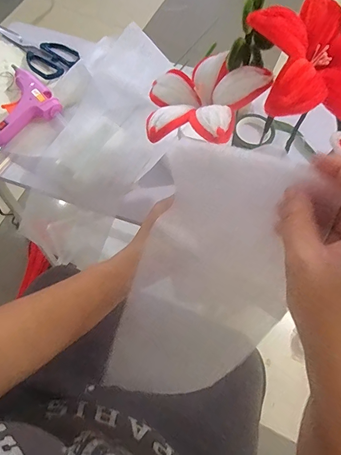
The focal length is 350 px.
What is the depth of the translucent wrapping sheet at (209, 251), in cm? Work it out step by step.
Endpoints: (250, 150), (180, 392)
True span ≈ 23.2 cm
Span in pixels = sqrt((250 - 180)^2 + (392 - 150)^2) = 252 px
Distance = focal length * true span / span in pixels = 350 * 23.2 / 252 = 32.2 cm
